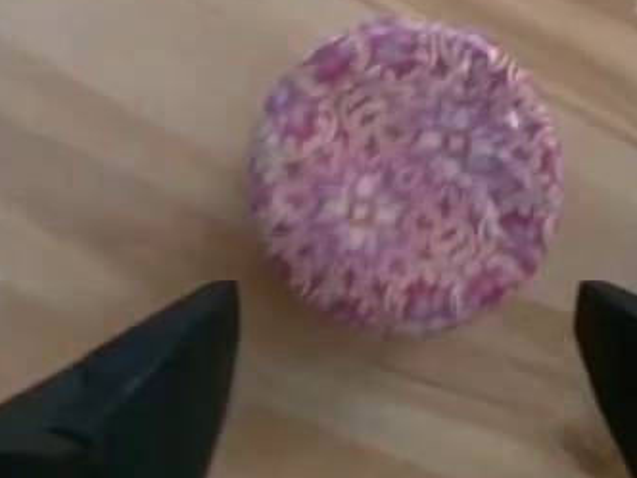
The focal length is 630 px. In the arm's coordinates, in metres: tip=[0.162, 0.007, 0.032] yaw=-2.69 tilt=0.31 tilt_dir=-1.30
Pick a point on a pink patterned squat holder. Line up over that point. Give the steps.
Pink patterned squat holder: pixel (407, 196)
Spot straight below the gripper: (413, 295)
Gap right in the image ≈ -0.001 m
Gap up in the image ≈ 0.018 m
Image right, in the arm's axes = (cos(yaw), sin(yaw)) = (cos(-2.69), sin(-2.69)) = (-0.900, -0.436)
Image up, in the arm's axes = (-sin(yaw), cos(yaw)) = (0.436, -0.900)
Move = gap right * image right + gap up * image up = -0.001 * (-0.900, -0.436) + 0.018 * (0.436, -0.900) = (0.009, -0.016) m
Goal = tip + move = (0.162, 0.007) + (0.009, -0.016) = (0.171, -0.009) m
Length of the move = sqrt(0.009^2 + (-0.016)^2) = 0.018 m
Lined up to begin with (within 0.02 m)? 0.018 < 0.02, so yes
